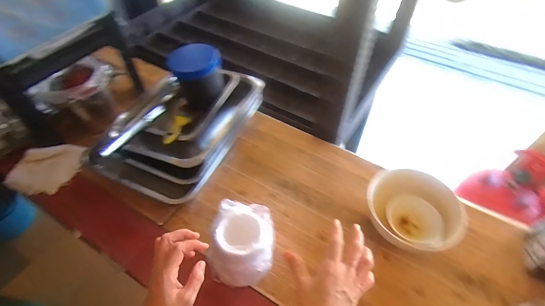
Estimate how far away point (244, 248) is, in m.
0.514
